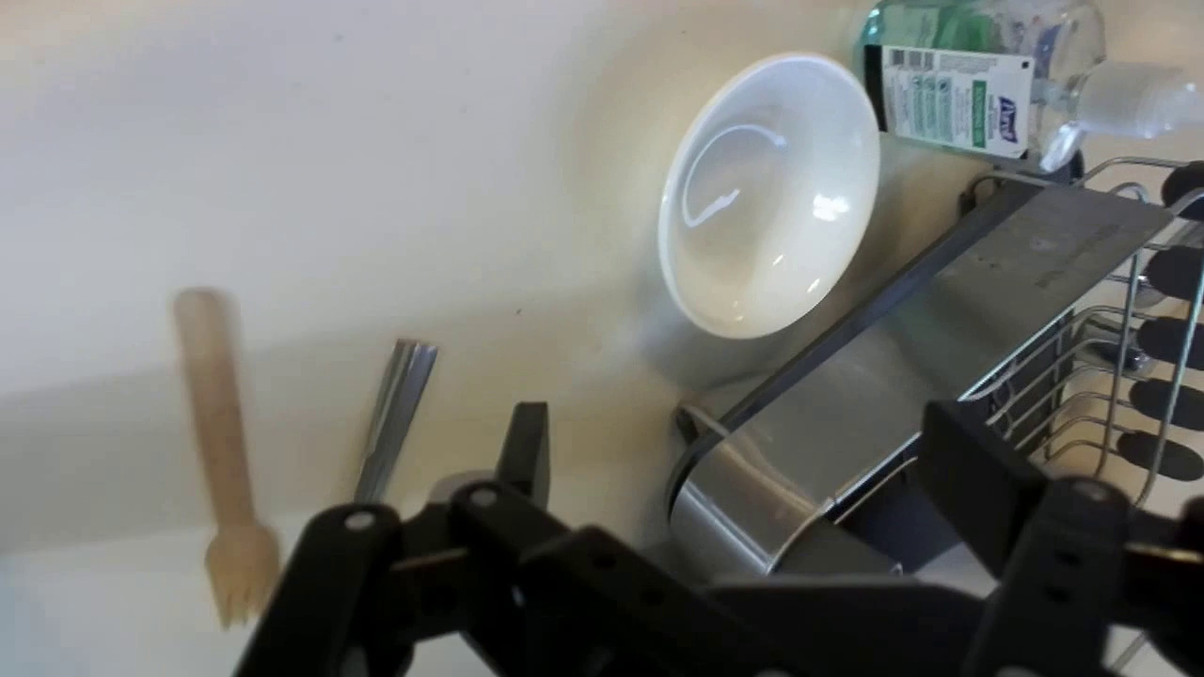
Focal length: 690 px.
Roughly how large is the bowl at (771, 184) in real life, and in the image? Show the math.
True span ≈ 13.6 cm
Opposite edges: (713, 334), (824, 56)
Apparent span = √((824 − 713)² + (334 − 56)²) = 299 px
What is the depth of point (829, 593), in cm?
9.4
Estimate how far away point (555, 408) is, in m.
0.355
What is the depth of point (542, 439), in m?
0.138
